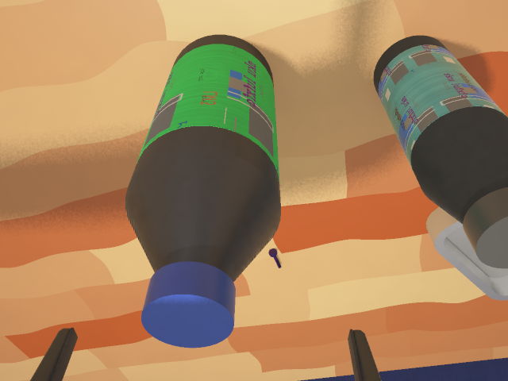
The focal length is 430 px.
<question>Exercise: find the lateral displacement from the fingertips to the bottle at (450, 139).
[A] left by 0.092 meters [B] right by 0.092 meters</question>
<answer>B</answer>
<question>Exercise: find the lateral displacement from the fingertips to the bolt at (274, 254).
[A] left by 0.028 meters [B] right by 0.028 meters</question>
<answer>B</answer>
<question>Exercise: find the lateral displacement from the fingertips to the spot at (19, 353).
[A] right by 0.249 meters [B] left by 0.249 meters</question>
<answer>B</answer>
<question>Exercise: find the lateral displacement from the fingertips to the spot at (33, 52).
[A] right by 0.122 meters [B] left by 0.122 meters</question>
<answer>B</answer>
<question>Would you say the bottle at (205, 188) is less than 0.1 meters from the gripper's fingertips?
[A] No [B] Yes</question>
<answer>B</answer>
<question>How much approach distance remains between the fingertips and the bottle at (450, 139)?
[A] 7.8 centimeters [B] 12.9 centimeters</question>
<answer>A</answer>
